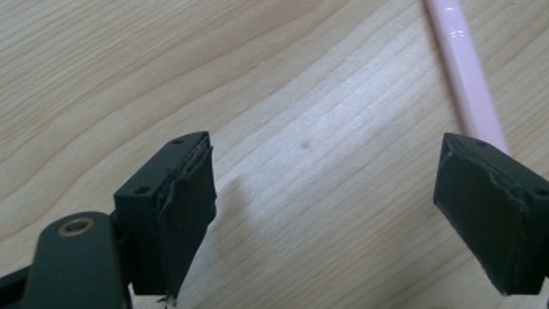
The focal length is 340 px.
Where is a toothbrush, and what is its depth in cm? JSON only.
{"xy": [463, 61], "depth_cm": 14.1}
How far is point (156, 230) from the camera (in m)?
0.069
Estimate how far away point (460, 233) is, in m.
0.092
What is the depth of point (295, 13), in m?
0.146
